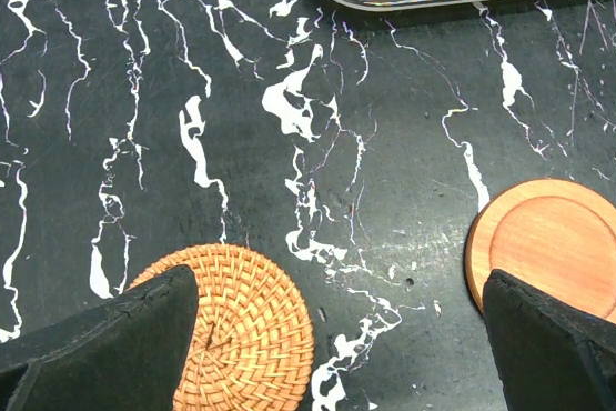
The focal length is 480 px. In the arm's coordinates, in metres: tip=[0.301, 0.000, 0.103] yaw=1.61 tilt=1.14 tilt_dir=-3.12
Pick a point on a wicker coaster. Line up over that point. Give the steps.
Wicker coaster: pixel (249, 363)
Going straight down, the gripper lands at: (332, 304)
Offset right in the picture ≈ -0.038 m
Offset up in the picture ≈ -0.028 m
Picture right, in the arm's axes = (cos(yaw), sin(yaw)) = (cos(1.61), sin(1.61)) = (-0.039, 0.999)
Picture up, in the arm's axes = (-sin(yaw), cos(yaw)) = (-0.999, -0.039)
Move = offset right × picture right + offset up × picture up = -0.038 × (-0.039, 0.999) + (-0.028) × (-0.999, -0.039) = (0.029, -0.037) m
Goal = tip + move = (0.301, 0.000) + (0.029, -0.037) = (0.330, -0.037) m
Length of the move = √(0.029² + (-0.037)²) = 0.047 m
Lined up before moving (within 0.02 m)? 0.047 ≥ 0.02, so no
